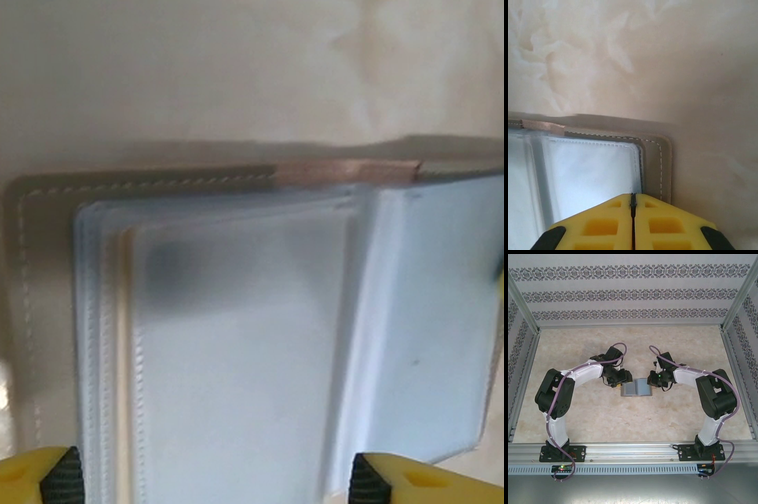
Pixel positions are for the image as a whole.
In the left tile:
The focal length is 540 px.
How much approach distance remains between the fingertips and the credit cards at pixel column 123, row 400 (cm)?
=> About 2.2 centimetres.
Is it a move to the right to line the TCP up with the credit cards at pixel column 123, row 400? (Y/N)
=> N.
